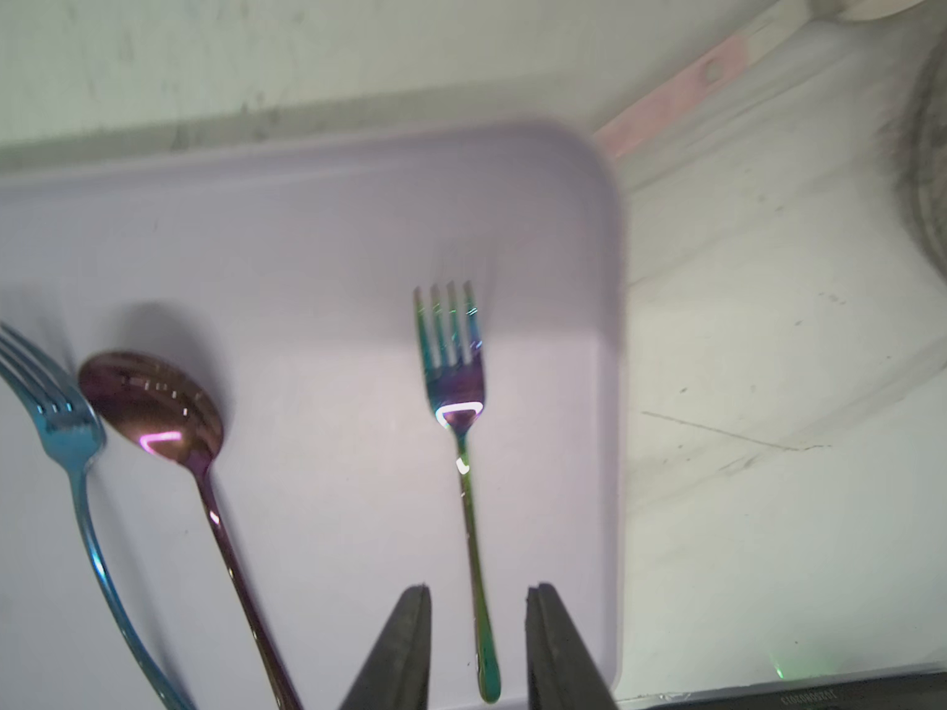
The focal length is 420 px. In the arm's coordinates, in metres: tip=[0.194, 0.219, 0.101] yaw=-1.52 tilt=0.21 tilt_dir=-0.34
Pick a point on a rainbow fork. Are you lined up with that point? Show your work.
Rainbow fork: pixel (457, 392)
Going straight down, the gripper lands at: (471, 443)
Gap right in the image ~ -0.006 m
Gap up in the image ~ 0.021 m
Image right, in the arm's axes = (cos(yaw), sin(yaw)) = (cos(-1.52), sin(-1.52)) = (0.051, -0.999)
Image up, in the arm's axes = (-sin(yaw), cos(yaw)) = (0.999, 0.051)
Move = gap right * image right + gap up * image up = -0.006 * (0.051, -0.999) + 0.021 * (0.999, 0.051) = (0.021, 0.007) m
Goal = tip + move = (0.194, 0.219) + (0.021, 0.007) = (0.215, 0.226) m
Length of the move = sqrt(0.021**2 + 0.007**2) = 0.022 m
Lined up (within 0.02 m)? 0.022 >= 0.02, so no
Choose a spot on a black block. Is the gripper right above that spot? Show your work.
Black block: pixel (803, 707)
Going straight down, the gripper lands at: (471, 443)
Gap right in the image ~ 0.197 m
Gap up in the image ~ -0.168 m
Image right, in the arm's axes = (cos(yaw), sin(yaw)) = (cos(-1.52), sin(-1.52)) = (0.051, -0.999)
Image up, in the arm's axes = (-sin(yaw), cos(yaw)) = (0.999, 0.051)
Move = gap right * image right + gap up * image up = 0.197 * (0.051, -0.999) + (-0.168) * (0.999, 0.051) = (-0.158, -0.205) m
Goal = tip + move = (0.194, 0.219) + (-0.158, -0.205) = (0.036, 0.014) m
Length of the move = sqrt((-0.158)**2 + (-0.205)**2) = 0.259 m
Lined up (within 0.02 m)? 0.259 >= 0.02, so no
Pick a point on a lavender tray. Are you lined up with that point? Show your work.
Lavender tray: pixel (289, 211)
Going straight down, the gripper lands at: (471, 443)
Gap right in the image ~ -0.065 m
Gap up in the image ~ 0.085 m
Image right, in the arm's axes = (cos(yaw), sin(yaw)) = (cos(-1.52), sin(-1.52)) = (0.051, -0.999)
Image up, in the arm's axes = (-sin(yaw), cos(yaw)) = (0.999, 0.051)
Move = gap right * image right + gap up * image up = -0.065 * (0.051, -0.999) + 0.085 * (0.999, 0.051) = (0.082, 0.069) m
Goal = tip + move = (0.194, 0.219) + (0.082, 0.069) = (0.276, 0.288) m
Length of the move = sqrt(0.082**2 + 0.069**2) = 0.107 m
Lined up (within 0.02 m)? 0.107 >= 0.02, so no
